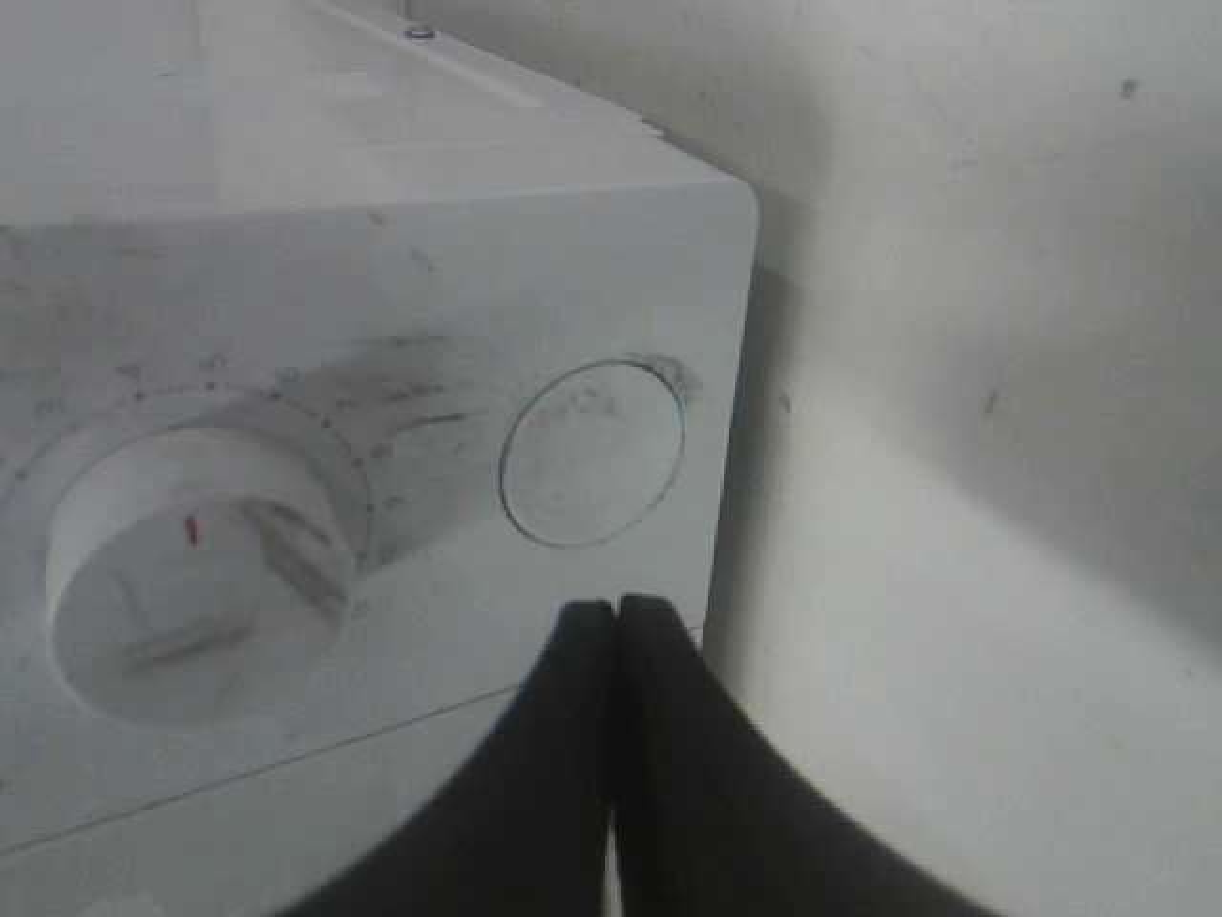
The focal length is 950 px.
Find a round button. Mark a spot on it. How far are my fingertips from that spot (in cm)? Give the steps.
Where the fingertips would meet: pixel (612, 669), depth ~ 12.0 cm
Round button: pixel (594, 453), depth ~ 16.3 cm
Forward = object depth - fingertip depth = 16.3 - 12.0 = 4.3 cm
Right of the fingertips ~ -0.3 cm
Down from the fingertips ~ -2.6 cm
Total distance = sqrt(forward**2 + right**2 + down**2) = sqrt(4.3**2 + (-0.3)**2 + (-2.6)**2) = 5.0 cm
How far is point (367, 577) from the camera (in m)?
0.15
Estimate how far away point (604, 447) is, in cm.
16.3
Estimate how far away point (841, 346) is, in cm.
17.2
